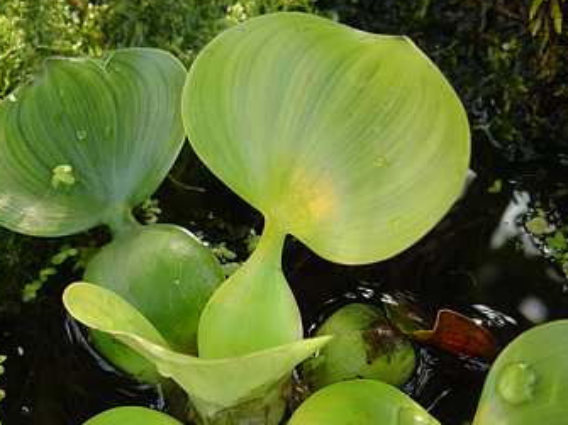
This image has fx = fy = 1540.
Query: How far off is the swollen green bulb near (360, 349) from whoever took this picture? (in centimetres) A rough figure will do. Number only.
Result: 39
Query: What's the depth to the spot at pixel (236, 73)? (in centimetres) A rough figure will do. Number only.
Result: 36
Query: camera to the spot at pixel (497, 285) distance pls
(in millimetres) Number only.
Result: 425
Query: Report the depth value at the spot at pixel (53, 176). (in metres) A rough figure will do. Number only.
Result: 0.39
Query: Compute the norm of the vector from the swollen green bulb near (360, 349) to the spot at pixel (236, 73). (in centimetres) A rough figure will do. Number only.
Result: 8
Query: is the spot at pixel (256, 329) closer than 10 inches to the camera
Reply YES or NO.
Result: NO.
